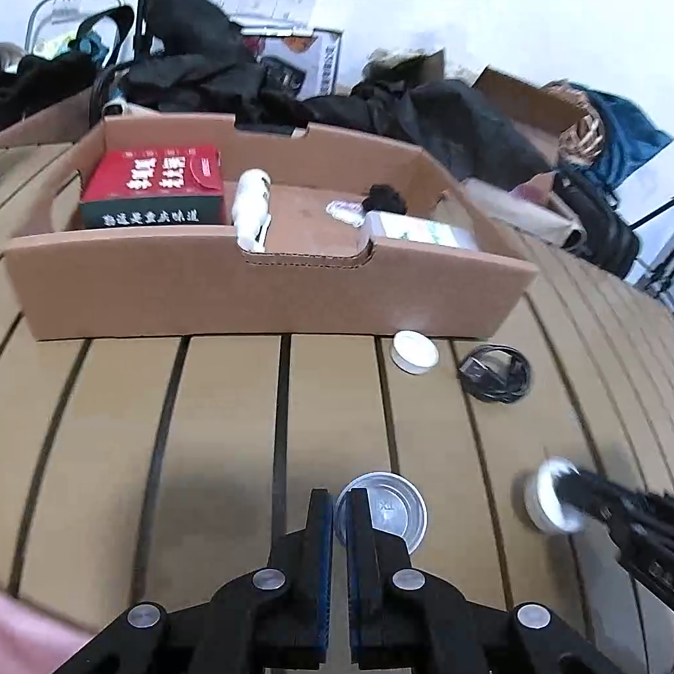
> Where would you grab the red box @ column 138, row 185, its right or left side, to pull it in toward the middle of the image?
right
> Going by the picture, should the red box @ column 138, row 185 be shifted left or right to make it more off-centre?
left
